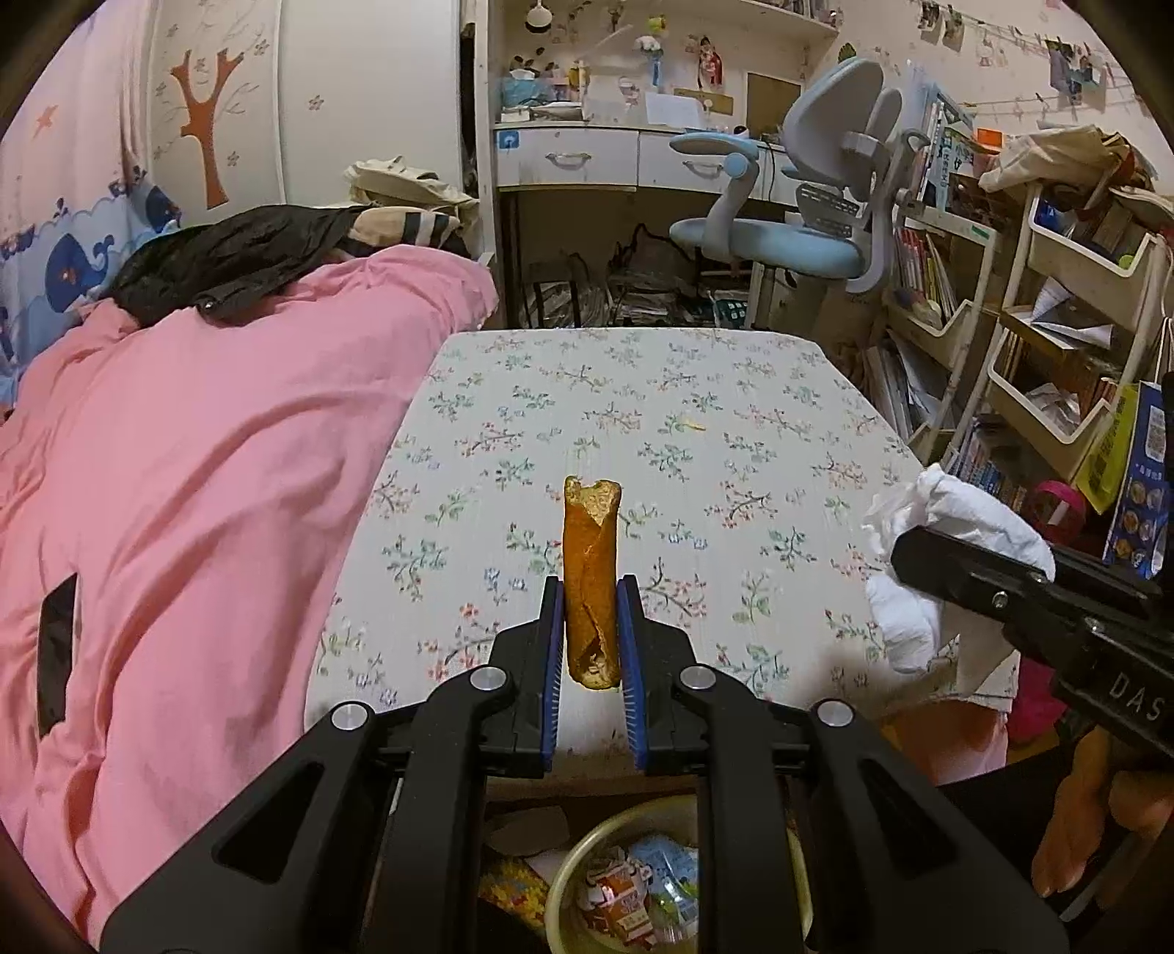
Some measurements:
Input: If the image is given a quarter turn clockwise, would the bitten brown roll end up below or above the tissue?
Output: Above.
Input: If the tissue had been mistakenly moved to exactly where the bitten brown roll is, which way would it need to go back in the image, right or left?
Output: Right.
